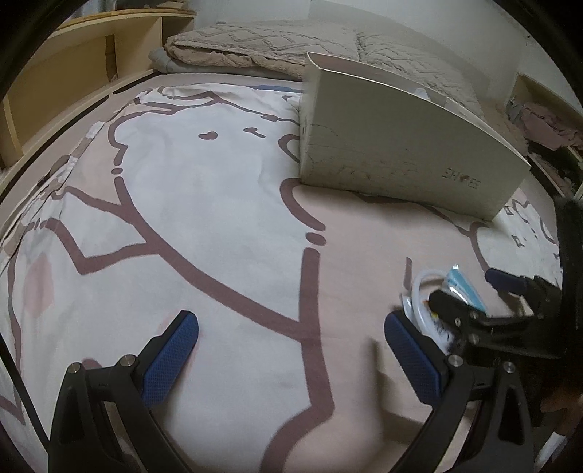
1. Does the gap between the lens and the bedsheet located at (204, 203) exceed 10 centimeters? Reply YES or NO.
YES
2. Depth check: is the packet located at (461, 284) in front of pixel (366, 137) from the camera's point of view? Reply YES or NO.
YES
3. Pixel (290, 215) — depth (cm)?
17.4 centimeters
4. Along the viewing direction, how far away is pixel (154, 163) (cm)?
19.0 centimeters
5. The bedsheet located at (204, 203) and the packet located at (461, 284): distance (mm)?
216 millimeters
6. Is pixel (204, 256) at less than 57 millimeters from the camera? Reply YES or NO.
NO
